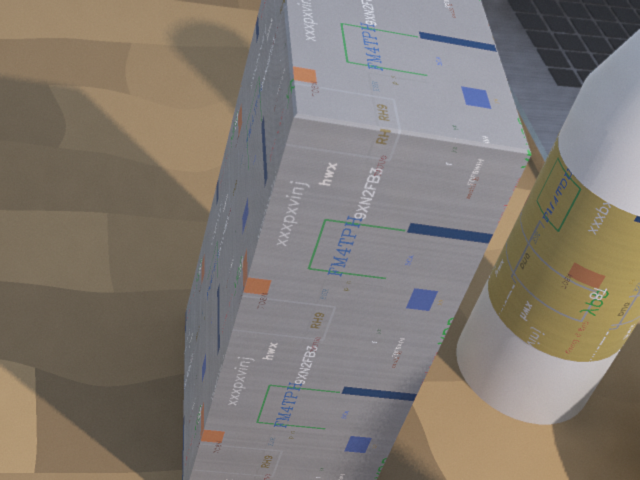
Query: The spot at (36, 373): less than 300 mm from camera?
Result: No
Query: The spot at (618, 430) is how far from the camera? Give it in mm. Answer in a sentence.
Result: Along the camera's viewing axis, the spot at (618, 430) is 474 mm out.
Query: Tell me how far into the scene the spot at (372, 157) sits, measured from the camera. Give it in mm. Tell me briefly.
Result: The spot at (372, 157) sits 291 mm from the camera.
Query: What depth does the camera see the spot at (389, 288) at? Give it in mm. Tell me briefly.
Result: The spot at (389, 288) sits 325 mm from the camera.
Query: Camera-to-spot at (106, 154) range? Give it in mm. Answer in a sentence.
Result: The estimated depth of the spot at (106, 154) from the camera is 522 mm.
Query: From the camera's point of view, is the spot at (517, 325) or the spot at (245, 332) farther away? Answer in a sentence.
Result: Of the spot at (245, 332) and the spot at (517, 325), the more distant from the viewpoint is the spot at (517, 325).
